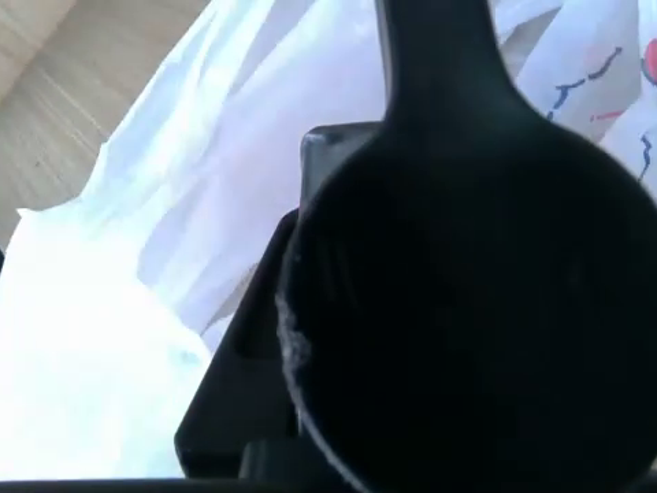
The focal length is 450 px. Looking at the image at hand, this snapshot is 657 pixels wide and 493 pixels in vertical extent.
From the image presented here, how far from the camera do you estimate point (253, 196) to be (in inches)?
9.16

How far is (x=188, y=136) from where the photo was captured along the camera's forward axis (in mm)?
207

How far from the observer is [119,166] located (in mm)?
196

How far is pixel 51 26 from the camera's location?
1.432 ft

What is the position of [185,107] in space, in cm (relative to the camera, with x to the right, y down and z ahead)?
(-6.4, -6.3, 20.3)

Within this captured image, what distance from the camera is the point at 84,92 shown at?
386 mm

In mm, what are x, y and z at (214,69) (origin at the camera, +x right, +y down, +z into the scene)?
(-52, -81, 205)

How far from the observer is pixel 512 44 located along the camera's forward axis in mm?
221

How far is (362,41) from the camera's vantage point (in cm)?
22.9

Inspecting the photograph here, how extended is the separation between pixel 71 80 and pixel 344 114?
29.4 cm

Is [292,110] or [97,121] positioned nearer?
[292,110]

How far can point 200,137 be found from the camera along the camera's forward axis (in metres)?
0.210

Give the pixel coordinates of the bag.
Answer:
(110, 274)

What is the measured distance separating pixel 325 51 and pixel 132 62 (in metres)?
0.228

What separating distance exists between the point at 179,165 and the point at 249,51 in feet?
0.204

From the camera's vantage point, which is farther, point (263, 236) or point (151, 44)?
point (151, 44)

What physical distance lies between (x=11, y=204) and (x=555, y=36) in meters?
0.409
